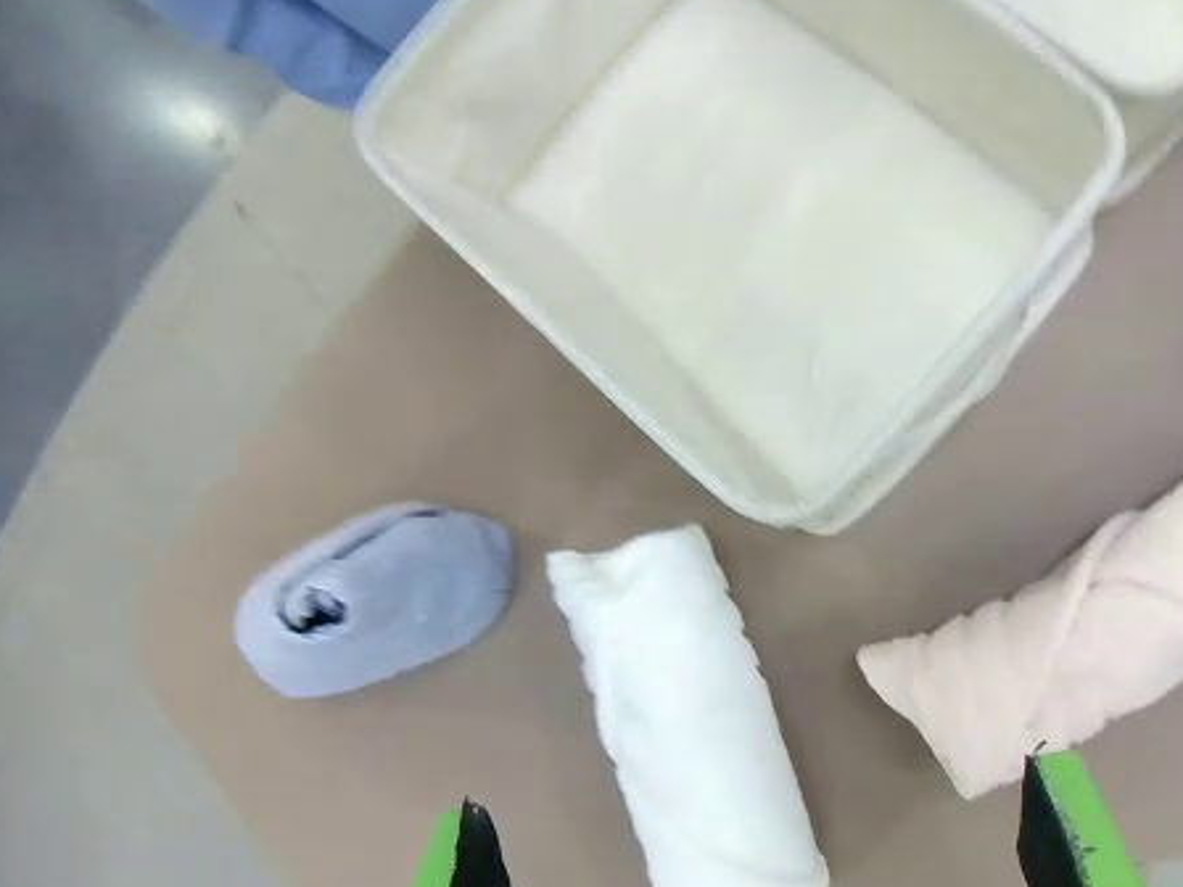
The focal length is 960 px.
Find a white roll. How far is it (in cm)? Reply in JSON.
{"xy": [687, 722], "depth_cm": 43.3}
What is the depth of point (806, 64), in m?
0.48
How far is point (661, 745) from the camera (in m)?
0.43
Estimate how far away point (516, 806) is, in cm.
53.7
